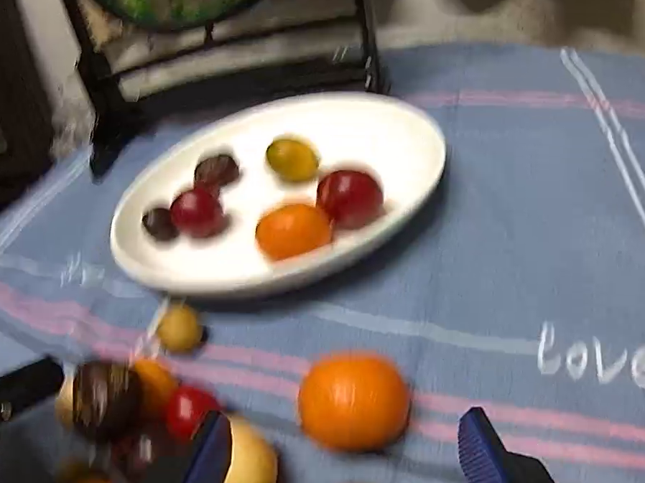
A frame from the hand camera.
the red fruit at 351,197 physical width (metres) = 0.040
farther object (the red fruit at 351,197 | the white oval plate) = white oval plate
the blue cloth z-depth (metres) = 0.217
